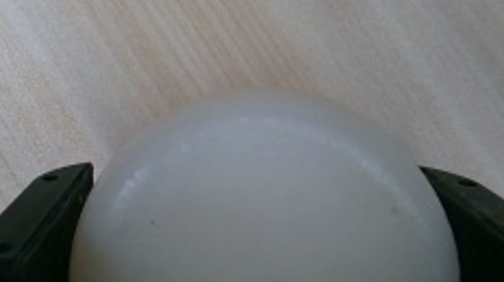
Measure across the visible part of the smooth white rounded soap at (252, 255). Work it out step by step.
Actual size ≈ 6.1 cm
Opposite edges: (72, 255), (455, 255)
Size in the image = 455 - 72 = 383 px
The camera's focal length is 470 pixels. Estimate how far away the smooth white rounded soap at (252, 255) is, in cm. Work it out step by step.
Distance from the camera = focal length * actual size / size in the image = 470 * 6.1 / 383 = 7.5 cm
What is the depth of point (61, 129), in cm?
12.6
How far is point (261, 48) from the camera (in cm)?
12.2
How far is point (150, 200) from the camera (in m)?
0.072
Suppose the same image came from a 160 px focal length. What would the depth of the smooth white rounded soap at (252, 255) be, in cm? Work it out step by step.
Distance from the camera = focal length * actual size / size in the image = 160 * 6.1 / 383 = 2.5 cm
